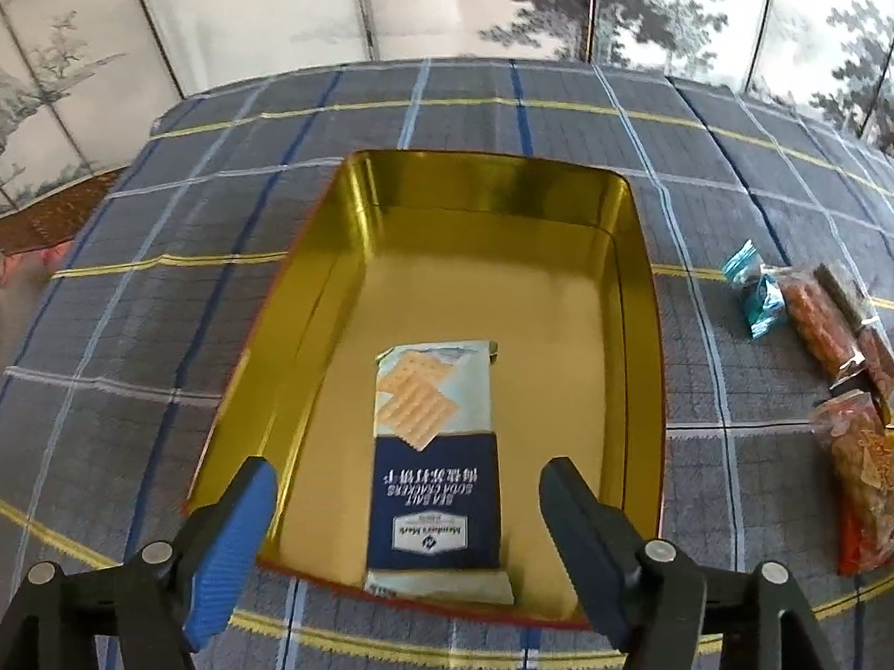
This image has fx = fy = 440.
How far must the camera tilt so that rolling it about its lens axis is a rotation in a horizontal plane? 34 degrees.
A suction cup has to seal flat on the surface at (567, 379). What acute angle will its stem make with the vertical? 1 degree.
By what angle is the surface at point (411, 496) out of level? 3 degrees.
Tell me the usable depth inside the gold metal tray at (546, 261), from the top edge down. 45mm.
